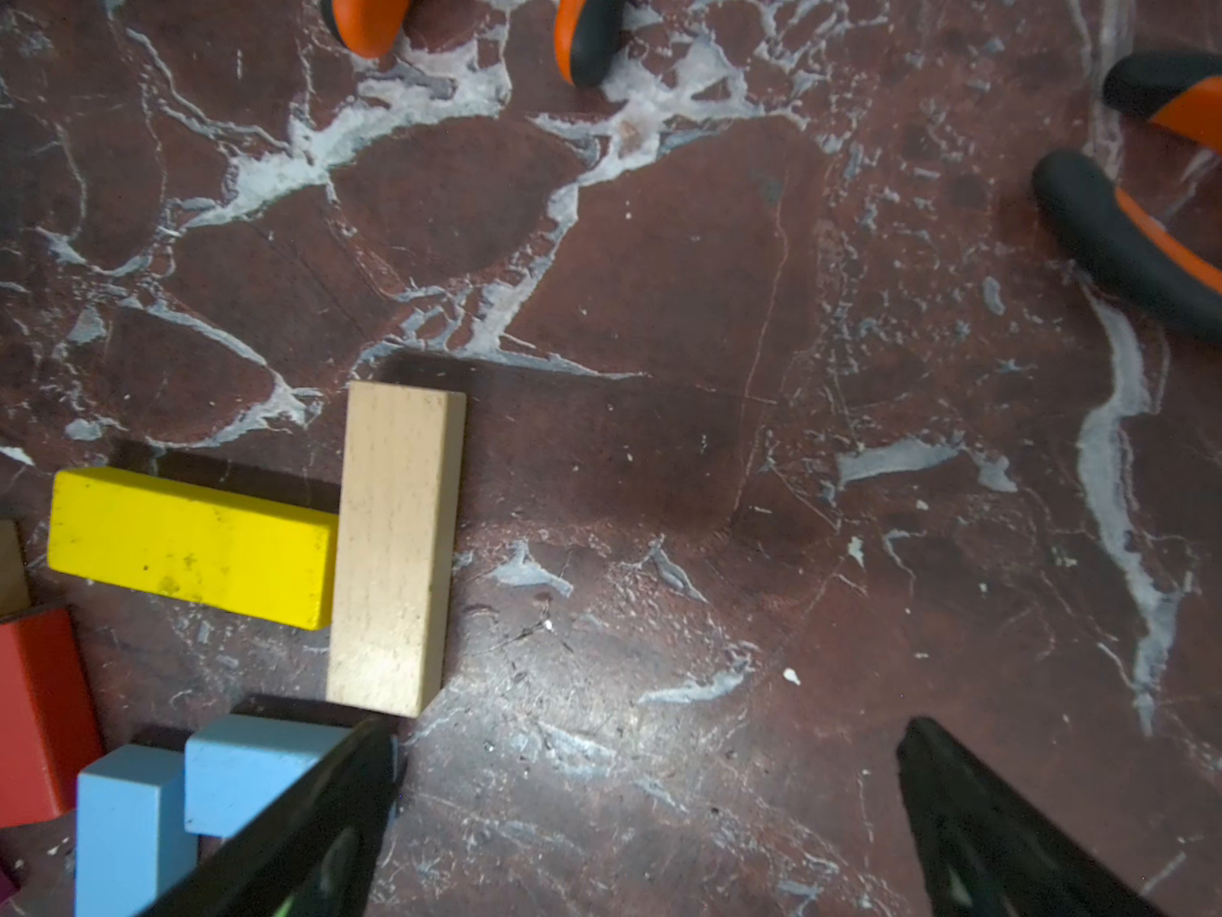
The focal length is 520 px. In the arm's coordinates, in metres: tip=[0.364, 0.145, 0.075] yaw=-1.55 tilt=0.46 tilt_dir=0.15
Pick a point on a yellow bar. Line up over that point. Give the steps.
Yellow bar: at (189, 542)
Going straight down, the gripper lands at: (659, 626)
Gap right in the picture ~ -0.142 m
Gap up in the picture ~ 0.023 m
Picture right, in the arm's axes = (cos(yaw), sin(yaw)) = (cos(-1.55), sin(-1.55)) = (0.021, -1.000)
Picture up, in the arm's axes = (-sin(yaw), cos(yaw)) = (1.000, 0.021)
Move = gap right * picture right + gap up * picture up = -0.142 * (0.021, -1.000) + 0.023 * (1.000, 0.021) = (0.020, 0.142) m
Goal = tip + move = (0.364, 0.145) + (0.020, 0.142) = (0.384, 0.287) m
Length of the move = sqrt(0.020**2 + 0.142**2) = 0.143 m
Lined up to begin with (within 0.02 m)? 0.143 >= 0.02, so no
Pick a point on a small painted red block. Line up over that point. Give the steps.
Small painted red block: at (31, 711)
Going straight down, the gripper lands at: (659, 626)
Gap right in the picture ~ -0.200 m
Gap up in the picture ~ -0.029 m
Picture right, in the arm's axes = (cos(yaw), sin(yaw)) = (cos(-1.55), sin(-1.55)) = (0.021, -1.000)
Picture up, in the arm's axes = (-sin(yaw), cos(yaw)) = (1.000, 0.021)
Move = gap right * picture right + gap up * picture up = -0.200 * (0.021, -1.000) + (-0.029) * (1.000, 0.021) = (-0.033, 0.199) m
Goal = tip + move = (0.364, 0.145) + (-0.033, 0.199) = (0.331, 0.344) m
Length of the move = sqrt((-0.033)**2 + 0.199**2) = 0.202 m
Lined up to begin with (within 0.02 m)? 0.202 >= 0.02, so no
